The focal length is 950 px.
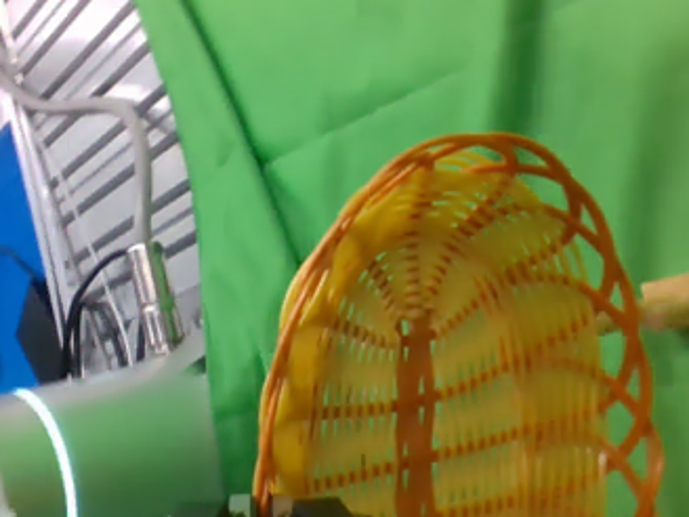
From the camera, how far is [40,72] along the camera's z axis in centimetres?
89.8

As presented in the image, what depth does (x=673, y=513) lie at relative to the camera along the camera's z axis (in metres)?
0.44

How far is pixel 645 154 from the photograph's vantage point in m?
0.45

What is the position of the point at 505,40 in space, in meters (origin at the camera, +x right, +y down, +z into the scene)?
(0.082, -0.111, 0.493)

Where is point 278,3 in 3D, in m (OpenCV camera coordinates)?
(-0.045, -0.173, 0.641)

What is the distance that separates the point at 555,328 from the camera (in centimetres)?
27.6

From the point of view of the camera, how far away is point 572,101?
1.544 feet

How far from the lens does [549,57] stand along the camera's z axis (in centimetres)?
47.5

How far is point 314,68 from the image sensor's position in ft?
2.03

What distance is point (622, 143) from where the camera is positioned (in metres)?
0.46

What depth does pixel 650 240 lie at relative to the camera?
1.472 ft

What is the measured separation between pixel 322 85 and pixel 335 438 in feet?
1.36

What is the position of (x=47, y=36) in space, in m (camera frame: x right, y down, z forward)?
(-0.281, -0.210, 0.880)
